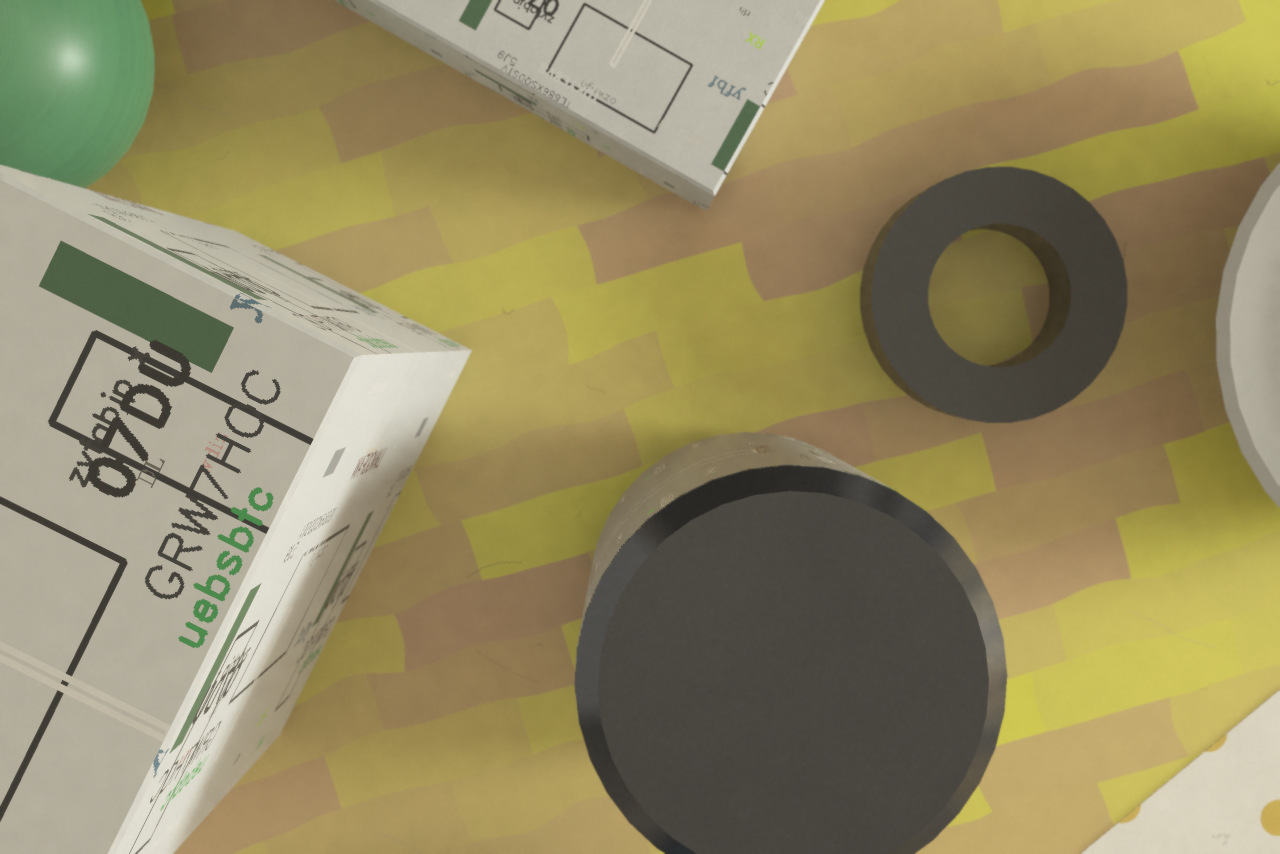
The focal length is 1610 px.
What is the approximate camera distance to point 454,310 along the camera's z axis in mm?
378

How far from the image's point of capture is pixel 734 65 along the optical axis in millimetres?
335

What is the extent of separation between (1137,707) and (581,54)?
0.200 m

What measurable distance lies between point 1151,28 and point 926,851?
201 millimetres

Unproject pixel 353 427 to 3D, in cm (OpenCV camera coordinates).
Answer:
(-4.5, 0.0, 25.1)

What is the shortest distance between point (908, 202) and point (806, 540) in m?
0.126

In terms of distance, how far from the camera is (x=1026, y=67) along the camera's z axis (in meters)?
0.375

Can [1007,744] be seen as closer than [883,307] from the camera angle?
No

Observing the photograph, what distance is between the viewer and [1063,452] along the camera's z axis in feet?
1.247

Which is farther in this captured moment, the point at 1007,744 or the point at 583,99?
the point at 1007,744

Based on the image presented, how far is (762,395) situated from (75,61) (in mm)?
166

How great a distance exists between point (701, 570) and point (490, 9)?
0.134m

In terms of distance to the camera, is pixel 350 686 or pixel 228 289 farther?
pixel 350 686

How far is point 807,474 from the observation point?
272 millimetres

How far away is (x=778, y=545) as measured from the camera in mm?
270

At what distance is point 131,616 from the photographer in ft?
0.740

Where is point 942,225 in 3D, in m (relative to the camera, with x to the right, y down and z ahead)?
(0.067, -0.045, 0.358)

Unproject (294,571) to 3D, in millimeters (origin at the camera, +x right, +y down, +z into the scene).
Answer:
(-57, 24, 266)

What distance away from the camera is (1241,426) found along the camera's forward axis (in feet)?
1.133

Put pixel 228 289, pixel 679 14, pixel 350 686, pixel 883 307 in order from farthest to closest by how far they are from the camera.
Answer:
pixel 350 686
pixel 883 307
pixel 679 14
pixel 228 289

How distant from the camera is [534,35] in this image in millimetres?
335

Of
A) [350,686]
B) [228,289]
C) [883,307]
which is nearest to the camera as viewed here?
[228,289]

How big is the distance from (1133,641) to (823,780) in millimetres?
140
